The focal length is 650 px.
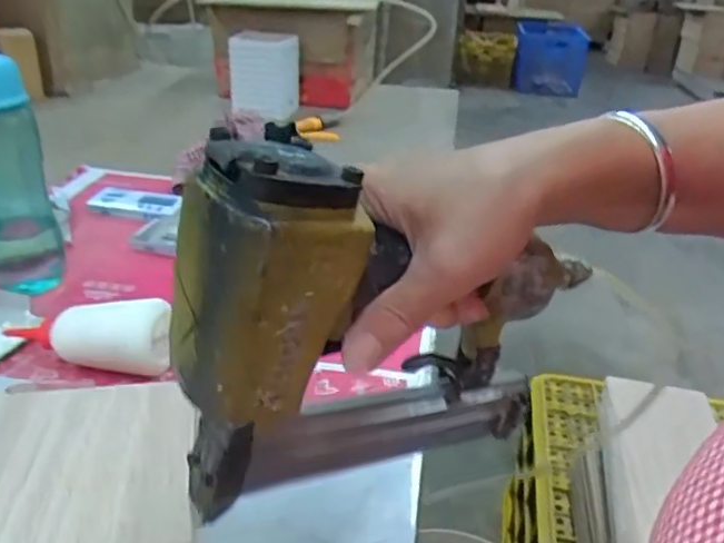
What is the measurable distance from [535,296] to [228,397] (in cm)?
16.8

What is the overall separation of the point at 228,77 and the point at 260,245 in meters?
1.275

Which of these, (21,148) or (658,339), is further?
(658,339)

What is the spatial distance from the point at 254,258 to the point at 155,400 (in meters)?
0.207

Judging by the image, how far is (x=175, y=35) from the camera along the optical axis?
2564 millimetres

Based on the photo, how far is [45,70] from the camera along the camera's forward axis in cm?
130.6

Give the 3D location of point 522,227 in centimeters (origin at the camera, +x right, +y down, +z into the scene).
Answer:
(7.0, -1.9, 28.2)

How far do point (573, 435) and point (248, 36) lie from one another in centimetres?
93.7

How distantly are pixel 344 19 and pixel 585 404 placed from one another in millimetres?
866

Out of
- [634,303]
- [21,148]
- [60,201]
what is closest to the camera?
[21,148]

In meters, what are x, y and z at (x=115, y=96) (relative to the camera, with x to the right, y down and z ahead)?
(-0.531, -0.377, 1.413)

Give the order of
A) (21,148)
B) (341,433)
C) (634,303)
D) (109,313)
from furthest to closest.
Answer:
(634,303) → (21,148) → (109,313) → (341,433)

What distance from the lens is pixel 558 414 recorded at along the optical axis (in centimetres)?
112.8

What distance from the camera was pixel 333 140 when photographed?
48.46 inches

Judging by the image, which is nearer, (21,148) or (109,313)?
(109,313)

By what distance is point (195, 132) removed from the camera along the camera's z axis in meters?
1.441

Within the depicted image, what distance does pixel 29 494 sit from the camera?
1.045 ft

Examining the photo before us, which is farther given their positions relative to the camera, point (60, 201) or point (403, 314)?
point (60, 201)

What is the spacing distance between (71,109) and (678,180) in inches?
52.17

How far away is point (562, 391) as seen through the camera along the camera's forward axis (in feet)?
3.865

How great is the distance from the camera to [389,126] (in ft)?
4.267

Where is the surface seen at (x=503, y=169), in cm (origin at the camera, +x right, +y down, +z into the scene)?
(6.0, -4.3, 27.8)

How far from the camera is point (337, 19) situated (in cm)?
129.7
